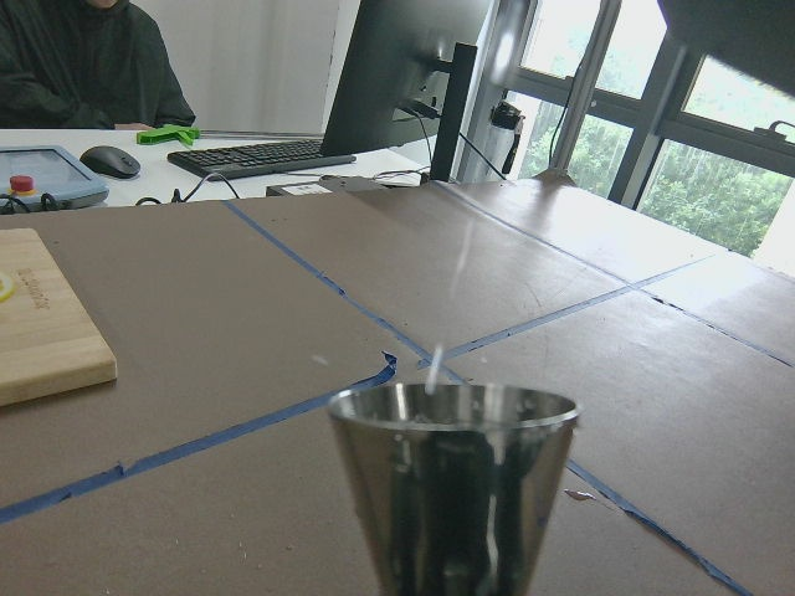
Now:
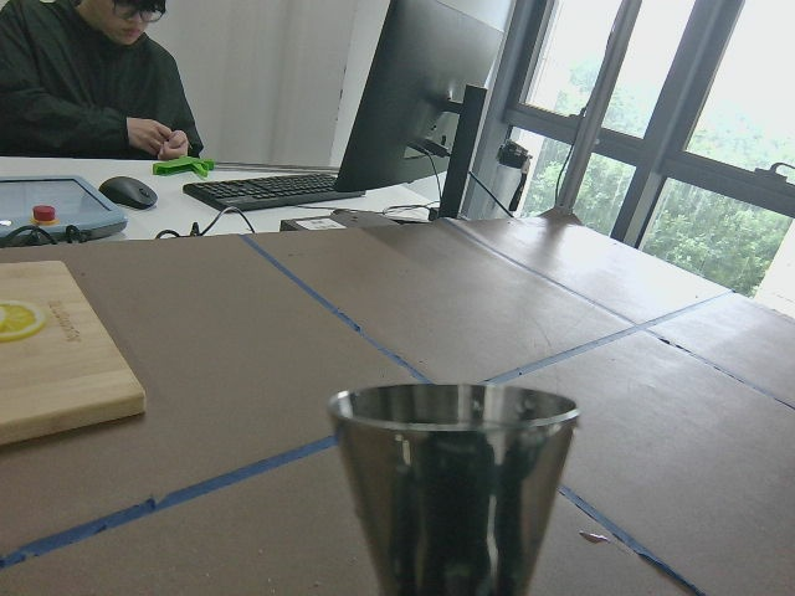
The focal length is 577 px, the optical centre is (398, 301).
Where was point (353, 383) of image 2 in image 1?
[336, 347]
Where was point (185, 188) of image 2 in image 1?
[169, 156]
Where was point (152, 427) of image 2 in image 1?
[122, 394]
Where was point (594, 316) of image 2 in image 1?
[586, 276]
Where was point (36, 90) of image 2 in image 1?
[13, 59]
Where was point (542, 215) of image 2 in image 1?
[536, 177]
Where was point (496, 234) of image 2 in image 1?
[487, 196]
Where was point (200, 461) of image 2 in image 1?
[172, 426]
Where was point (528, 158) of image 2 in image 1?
[521, 118]
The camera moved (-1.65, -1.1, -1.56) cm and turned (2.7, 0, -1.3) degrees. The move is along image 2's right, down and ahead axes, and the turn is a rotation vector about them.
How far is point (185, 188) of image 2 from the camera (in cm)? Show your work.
Match in image 1: (169, 156)
Lens distortion: small
Corrected for the turn = (169, 156) rotated by (-2.7, 0, 1.3) degrees = (174, 180)
Shift in x = 174 - 185 = -11 px
Pixels from centre = 174 - 398 = -224 px
Depth = (focal length × move right - pixels from centre × move ahead) / shift = (577 × (-1.65) - (-224) × (-1.56)) / (-11) = (-952.05 - 349.44) / (-11) = -1301.49 / (-11) = 118.3 cm
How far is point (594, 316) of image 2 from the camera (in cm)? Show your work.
Match in image 1: (586, 276)
Lens distortion: small
Corrected for the turn = (586, 276) rotated by (-2.7, 0, 1.3) degrees = (586, 307)
Shift in y = 307 - 316 = -9 px, too small to triangulate
Depth by eye ≈ 80.1 cm
